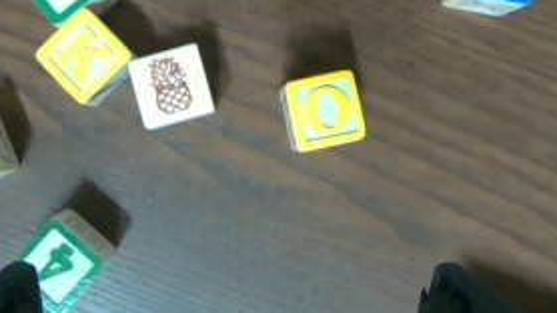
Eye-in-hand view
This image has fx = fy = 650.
### If the camera were centred on the yellow-faced cube at pixel <317, 99> and should pan to centre the yellow block at pixel <83, 57>, which pan direction would be an error, left or right?
right

### From the camera's view, which side of the yellow-faced cube at pixel <317, 99> should I push, right or left, to slide it away from the yellow block at pixel <83, 57>?
left

